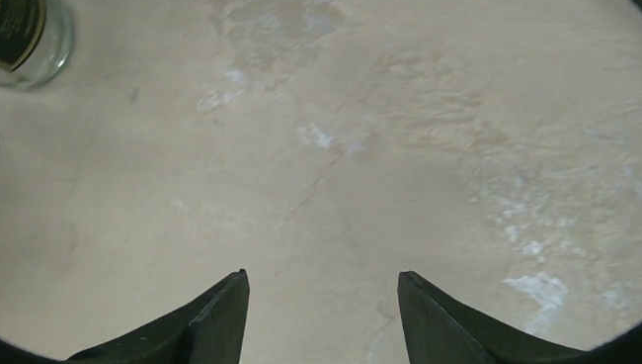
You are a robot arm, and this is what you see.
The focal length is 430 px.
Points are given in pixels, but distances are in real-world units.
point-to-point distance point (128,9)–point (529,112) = 28.9 cm
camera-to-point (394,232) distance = 26.0 cm
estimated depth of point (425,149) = 26.1 cm
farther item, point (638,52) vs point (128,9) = point (128,9)
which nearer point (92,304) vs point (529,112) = point (529,112)
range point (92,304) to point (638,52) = 38.1 cm
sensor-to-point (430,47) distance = 26.6 cm
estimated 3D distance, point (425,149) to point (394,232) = 5.4 cm
